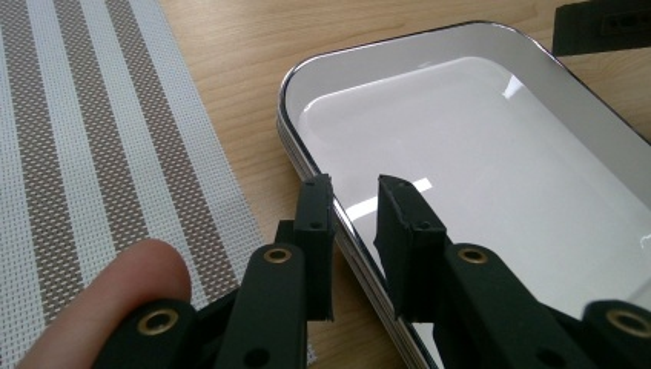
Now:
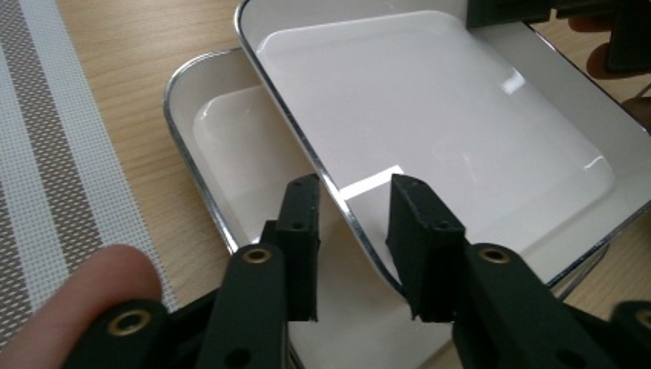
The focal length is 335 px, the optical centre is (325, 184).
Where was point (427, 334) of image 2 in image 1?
hidden
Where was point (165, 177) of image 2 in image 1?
[270, 179]
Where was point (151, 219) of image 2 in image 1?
[261, 219]
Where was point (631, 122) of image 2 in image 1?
out of view
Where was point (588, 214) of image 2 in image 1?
out of view
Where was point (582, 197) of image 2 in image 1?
out of view
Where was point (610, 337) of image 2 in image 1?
on the gripper
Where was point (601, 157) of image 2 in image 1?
out of view
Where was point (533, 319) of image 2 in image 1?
on the gripper
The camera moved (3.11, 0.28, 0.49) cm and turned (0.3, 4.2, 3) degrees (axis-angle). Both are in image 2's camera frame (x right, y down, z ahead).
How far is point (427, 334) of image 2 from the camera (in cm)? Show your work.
Match in image 1: hidden, so can't triangulate
Estimated depth: about 10.6 cm
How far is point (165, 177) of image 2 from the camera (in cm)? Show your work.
Match in image 1: (270, 179)
Lens distortion: small
With the camera's turn undone = (270, 179) rotated by (-0.3, -4.2, -3) degrees = (244, 184)
Disparity in x = 244 - 165 = 79 px
Pixels from centre = 244 - 325 = -81 px
Depth = (focal length * move right - pixels from centre * move ahead) / disparity = (335 * 3.11 - (-81) * 0.49) / 79 = (1041.85 - (-39.69)) / 79 = 1081.54 / 79 = 13.7 cm
